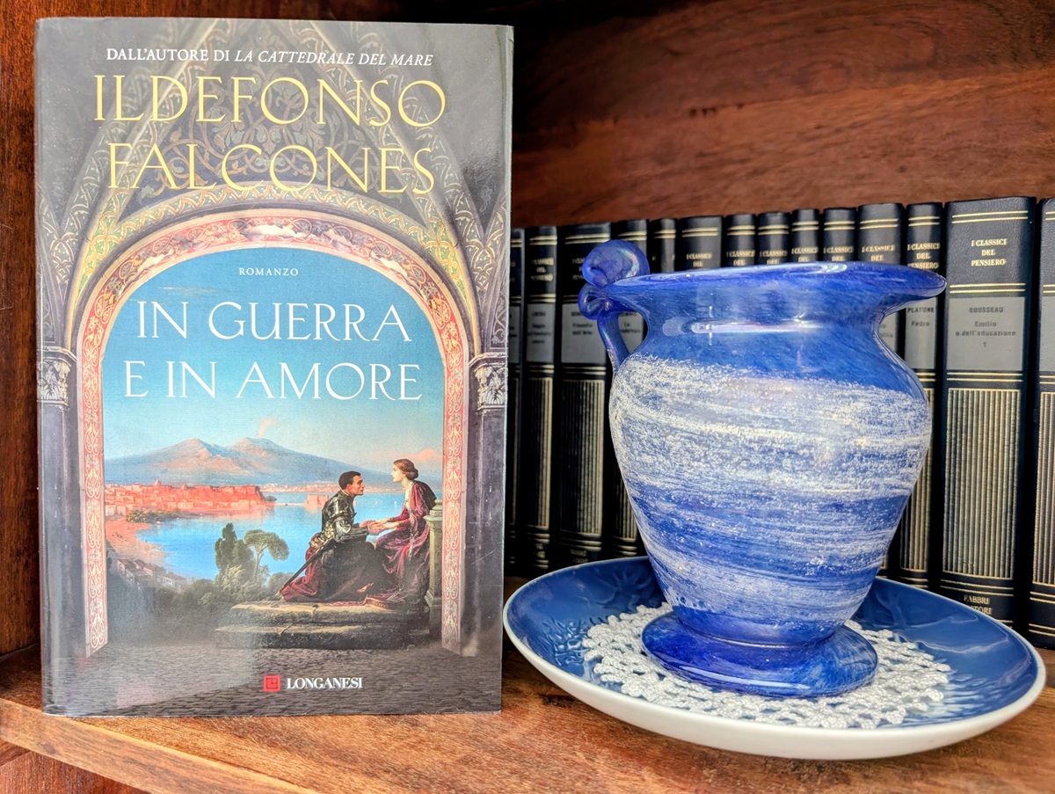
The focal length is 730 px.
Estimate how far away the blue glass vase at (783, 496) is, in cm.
27.7
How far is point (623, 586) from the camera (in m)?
0.262
